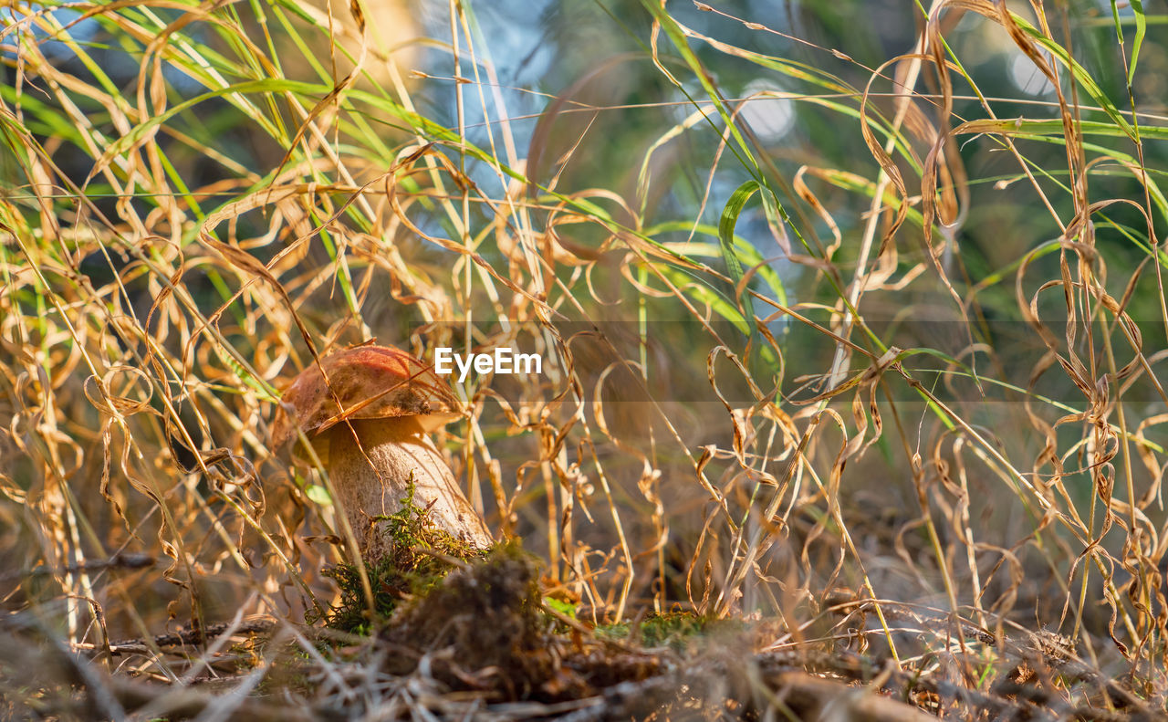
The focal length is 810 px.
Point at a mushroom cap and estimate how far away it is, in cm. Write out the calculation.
Location: (363, 392)
Endpoints: (277, 409), (447, 386)
Apparent size = √((447 - 277)² + (409 - 386)²) = 172 px
True size ≈ 8.5 cm
Distance from the camera = focal length × true size / apparent size = 810 × 8.5 / 172 = 40.0 cm
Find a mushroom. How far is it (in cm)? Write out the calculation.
Location: (380, 439)
Endpoints: (321, 360), (478, 547)
Apparent size = √((478 - 321)² + (547 - 360)²) = 244 px
True size ≈ 12.3 cm
Distance from the camera = focal length × true size / apparent size = 810 × 12.3 / 244 = 40.8 cm
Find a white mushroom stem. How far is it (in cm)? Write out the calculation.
Location: (391, 479)
Endpoints: (329, 438), (489, 542)
Apparent size = √((489 - 329)² + (542 - 438)²) = 191 px
True size ≈ 9.8 cm
Distance from the camera = focal length × true size / apparent size = 810 × 9.8 / 191 = 41.6 cm
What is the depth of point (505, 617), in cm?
27.9
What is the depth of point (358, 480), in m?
0.417
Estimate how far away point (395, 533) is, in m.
0.393
